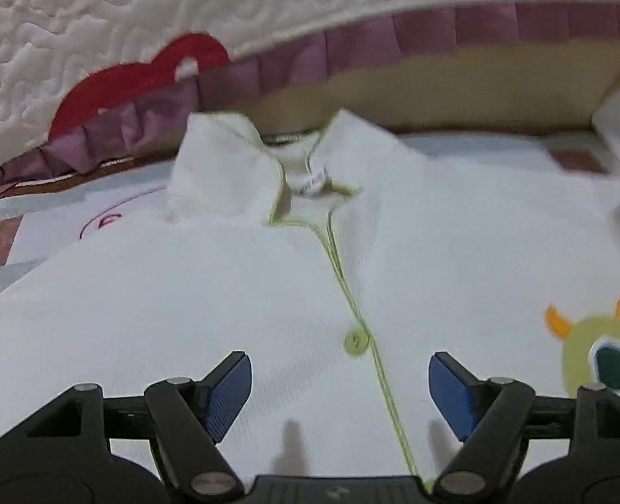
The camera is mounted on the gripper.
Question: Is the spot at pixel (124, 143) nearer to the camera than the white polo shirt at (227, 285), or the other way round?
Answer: The white polo shirt at (227, 285)

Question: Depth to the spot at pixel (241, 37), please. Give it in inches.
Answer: 12.7 inches

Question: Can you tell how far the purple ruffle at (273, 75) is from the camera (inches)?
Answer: 13.8 inches

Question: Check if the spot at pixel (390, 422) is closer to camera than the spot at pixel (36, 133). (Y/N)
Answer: Y

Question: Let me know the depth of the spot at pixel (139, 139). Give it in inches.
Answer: 14.5 inches

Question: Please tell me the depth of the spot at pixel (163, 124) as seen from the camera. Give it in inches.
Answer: 14.3 inches

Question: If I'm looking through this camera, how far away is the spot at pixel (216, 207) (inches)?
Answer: 13.2 inches

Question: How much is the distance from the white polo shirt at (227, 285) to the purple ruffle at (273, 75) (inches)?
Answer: 7.3 inches

